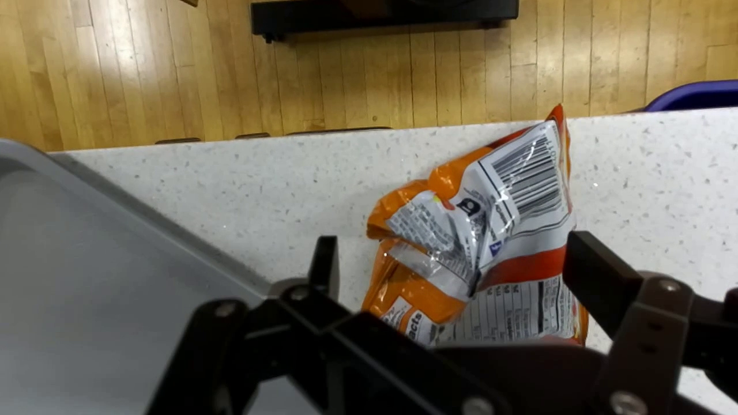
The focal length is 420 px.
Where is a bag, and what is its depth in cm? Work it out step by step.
Location: (518, 248)
Edge pixels: (380, 243), (570, 224)
Size in the image = √((570 - 380)² + (243 - 224)²) = 191 px
Physical size ≈ 8.8 cm
Depth = focal length × physical size / size in the image = 420 × 8.8 / 191 = 19.4 cm
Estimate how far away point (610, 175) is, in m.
0.20
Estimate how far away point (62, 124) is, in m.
1.25
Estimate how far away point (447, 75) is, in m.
1.02
